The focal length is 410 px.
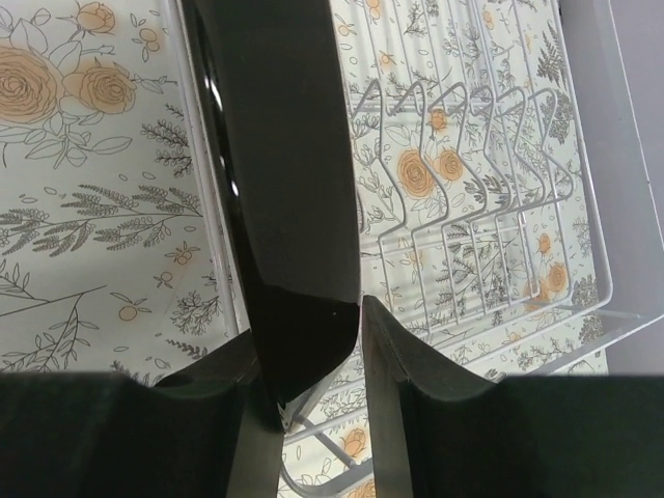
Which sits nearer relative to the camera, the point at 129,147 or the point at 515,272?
the point at 129,147

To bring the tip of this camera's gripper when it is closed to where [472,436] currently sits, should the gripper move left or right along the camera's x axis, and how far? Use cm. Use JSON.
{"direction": "right", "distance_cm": 1.7}

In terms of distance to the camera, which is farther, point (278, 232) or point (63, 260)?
point (63, 260)

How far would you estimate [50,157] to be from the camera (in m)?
0.21

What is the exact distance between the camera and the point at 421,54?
341 mm

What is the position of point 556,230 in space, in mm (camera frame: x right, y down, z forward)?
(234, -24, 422)

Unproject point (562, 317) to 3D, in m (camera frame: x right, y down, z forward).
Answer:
(0.238, 0.067, 0.418)

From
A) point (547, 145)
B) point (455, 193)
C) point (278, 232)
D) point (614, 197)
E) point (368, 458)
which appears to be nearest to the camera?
point (278, 232)

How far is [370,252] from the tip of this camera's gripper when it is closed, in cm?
15.8

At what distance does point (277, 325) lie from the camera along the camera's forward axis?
0.315 feet

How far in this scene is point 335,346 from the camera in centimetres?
11.0

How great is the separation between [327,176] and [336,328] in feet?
0.13

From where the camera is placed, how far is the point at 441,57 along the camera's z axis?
353 millimetres

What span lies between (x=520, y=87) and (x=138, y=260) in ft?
1.26

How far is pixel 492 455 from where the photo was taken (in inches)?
1.53

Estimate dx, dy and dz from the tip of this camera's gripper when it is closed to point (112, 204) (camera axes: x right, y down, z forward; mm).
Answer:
(-118, -45, 70)

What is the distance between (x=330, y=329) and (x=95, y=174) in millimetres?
177

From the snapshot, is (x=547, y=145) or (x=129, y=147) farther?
(x=547, y=145)

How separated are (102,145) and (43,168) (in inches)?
1.20

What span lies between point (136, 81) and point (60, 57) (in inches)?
1.43

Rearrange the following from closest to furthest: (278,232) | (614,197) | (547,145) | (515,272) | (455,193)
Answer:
(278,232) < (455,193) < (515,272) < (547,145) < (614,197)

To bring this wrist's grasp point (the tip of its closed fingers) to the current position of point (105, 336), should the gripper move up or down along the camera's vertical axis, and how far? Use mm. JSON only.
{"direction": "down", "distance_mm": 25}

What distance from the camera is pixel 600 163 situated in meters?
0.47

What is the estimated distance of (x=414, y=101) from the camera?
329 mm

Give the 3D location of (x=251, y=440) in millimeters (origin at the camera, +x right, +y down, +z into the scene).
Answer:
(-14, 33, 72)

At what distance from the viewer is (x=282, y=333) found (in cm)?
9.7

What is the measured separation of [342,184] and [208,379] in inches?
2.29
